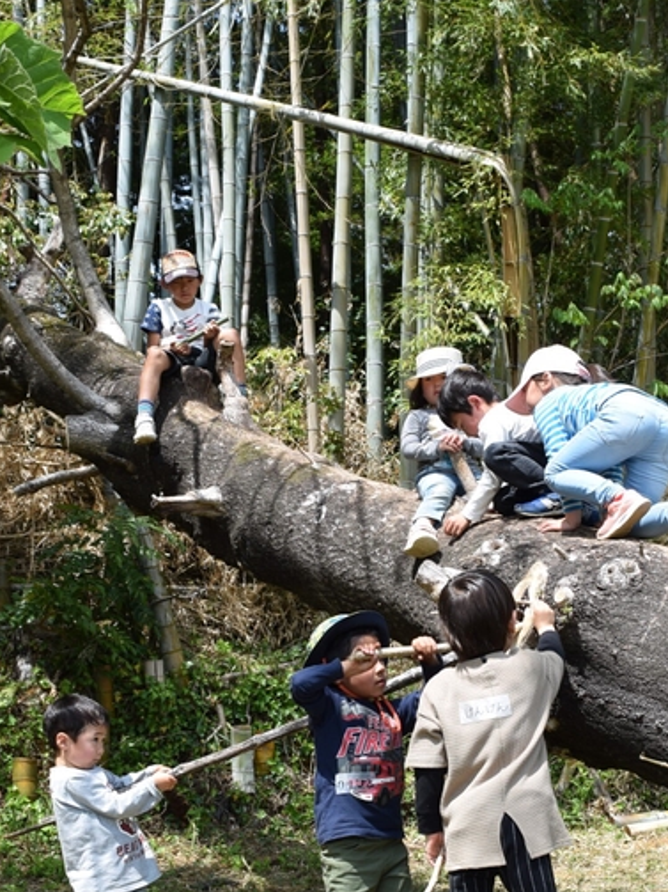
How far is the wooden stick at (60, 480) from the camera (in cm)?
607.0
